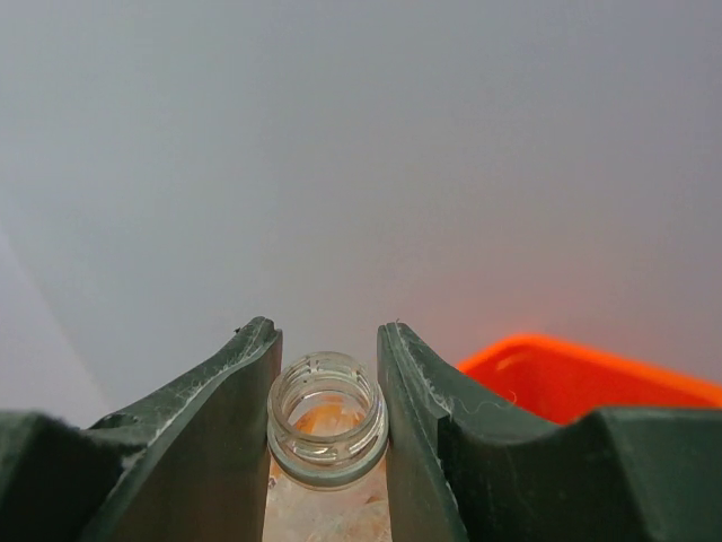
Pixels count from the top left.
Prompt: What is the true 3D distance from the spot at [137, 225] to the spot at [195, 115]? In centimeters, please.
Response: About 19.3 cm

Prompt: What is the true 3D distance from the spot at [253, 38] to the spot at [212, 216]? In centimeters, please.
Response: About 22.9 cm

Prompt: What is the true 3D distance from the spot at [592, 375] to the spot at [165, 259]? In centimeters, please.
Response: About 57.1 cm

